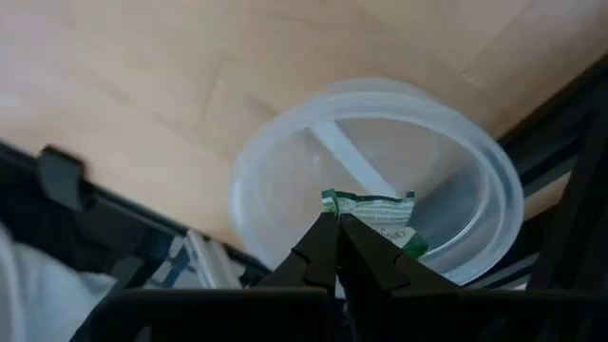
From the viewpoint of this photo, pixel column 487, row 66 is 13 cm away.
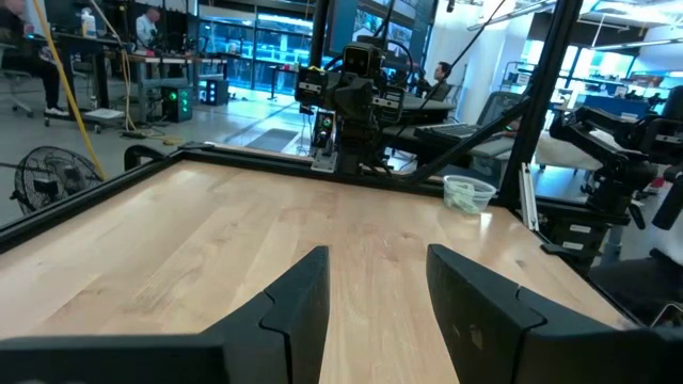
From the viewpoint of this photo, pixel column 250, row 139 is 371 cm away.
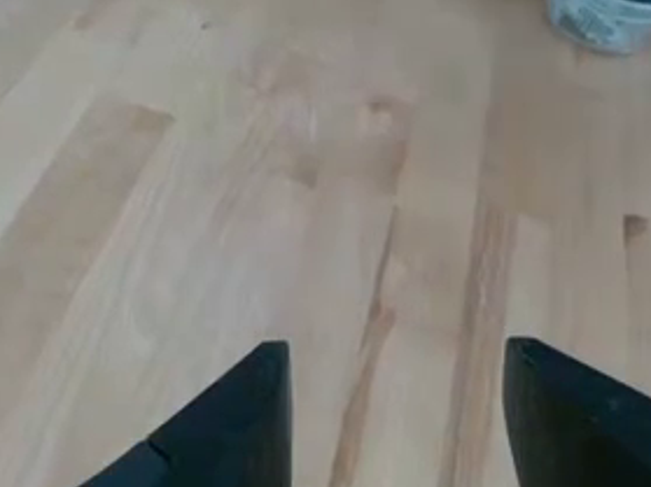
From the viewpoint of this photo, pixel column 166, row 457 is 7 cm away.
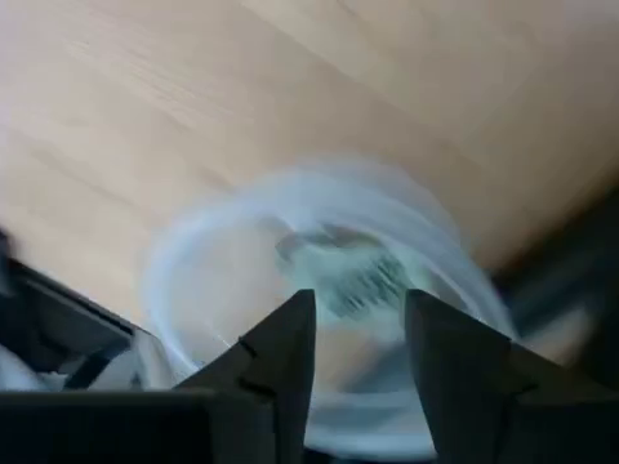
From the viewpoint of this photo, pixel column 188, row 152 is 16 cm away.
